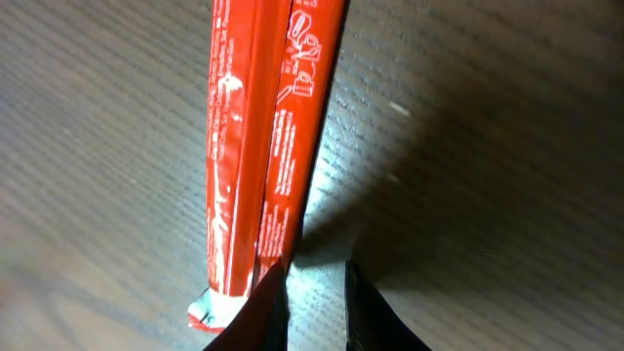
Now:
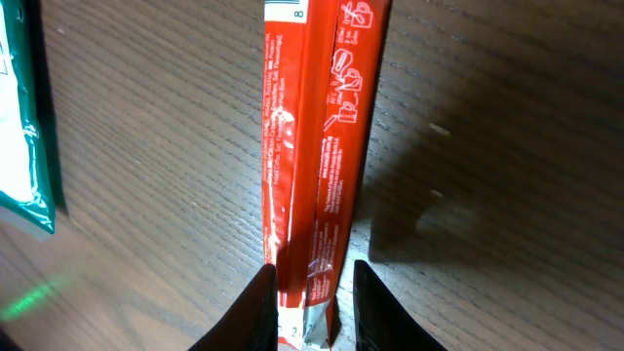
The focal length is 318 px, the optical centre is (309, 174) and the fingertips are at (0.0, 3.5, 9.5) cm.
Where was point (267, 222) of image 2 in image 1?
[211, 203]
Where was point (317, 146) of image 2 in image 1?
[268, 120]
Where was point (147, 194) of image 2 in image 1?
[79, 169]
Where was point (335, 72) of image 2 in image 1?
[292, 37]
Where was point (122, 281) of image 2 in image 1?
[50, 267]
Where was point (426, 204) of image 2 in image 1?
[382, 188]
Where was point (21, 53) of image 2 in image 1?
out of view
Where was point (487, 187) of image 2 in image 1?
[443, 173]
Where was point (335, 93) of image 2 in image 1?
[291, 61]
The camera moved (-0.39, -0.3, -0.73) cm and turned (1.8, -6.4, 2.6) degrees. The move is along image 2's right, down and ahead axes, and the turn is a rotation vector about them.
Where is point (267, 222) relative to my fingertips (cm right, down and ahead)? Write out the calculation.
Same point in image 1: (211, 203)
Lens distortion: small
Corrected for the turn = (211, 203) rotated by (-1.8, 6.4, -2.6) degrees = (250, 216)
Parallax in x = 250 - 267 = -17 px
Pixels from centre = 250 - 309 = -59 px
Depth = (focal length * move right - pixels from centre * move ahead) / parallax = (318 * (-0.39) - (-59) * (-0.73)) / (-17) = (-124.02 - 43.07) / (-17) = -167.09 / (-17) = 9.8 cm
Right of the camera = (x - centre x) * depth / focal length = (267 - 309) * 9.8 / 318 = -1.3 cm
Down from the camera = (y - centre y) * depth / focal length = (222 - 174) * 9.8 / 318 = 1.5 cm
From the fingertips = (right, down, depth) - fingertips = (-1.3, 1.5, 9.8) - (0.0, 3.5, 9.5) = (-1.3, -2.0, 0.3) cm
Between the fingers? maybe
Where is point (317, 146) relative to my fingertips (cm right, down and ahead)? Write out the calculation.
Same point in image 1: (268, 120)
Lens distortion: small
Corrected for the turn = (268, 120) rotated by (-1.8, 6.4, -2.6) degrees = (302, 132)
Parallax in x = 302 - 317 = -15 px
Pixels from centre = 302 - 309 = -7 px
Depth = (focal length * move right - pixels from centre * move ahead) / parallax = (318 * (-0.39) - (-7) * (-0.73)) / (-15) = (-124.02 - 5.11) / (-15) = -129.13 / (-15) = 8.6 cm
Right of the camera = (x - centre x) * depth / focal length = (317 - 309) * 8.6 / 318 = 0.2 cm
Down from the camera = (y - centre y) * depth / focal length = (146 - 174) * 8.6 / 318 = -0.8 cm
From the fingertips = (right, down, depth) - fingertips = (0.2, -0.8, 8.6) - (0.0, 3.5, 9.5) = (0.2, -4.3, -0.9) cm
Between the fingers? no
